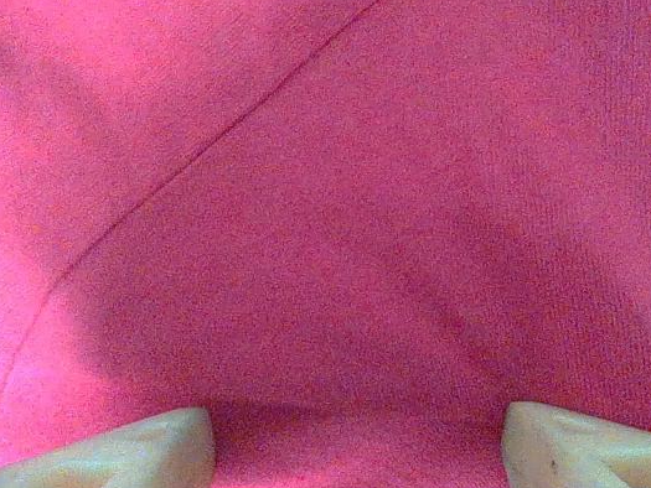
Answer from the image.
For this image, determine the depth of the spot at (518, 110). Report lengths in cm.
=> 8.2 cm
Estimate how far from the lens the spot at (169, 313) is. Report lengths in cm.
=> 9.4 cm
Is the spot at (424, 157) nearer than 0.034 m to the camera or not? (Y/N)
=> N
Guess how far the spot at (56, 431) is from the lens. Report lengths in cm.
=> 10.0 cm
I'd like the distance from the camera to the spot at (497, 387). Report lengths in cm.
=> 8.9 cm
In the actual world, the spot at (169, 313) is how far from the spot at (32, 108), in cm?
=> 4.5 cm
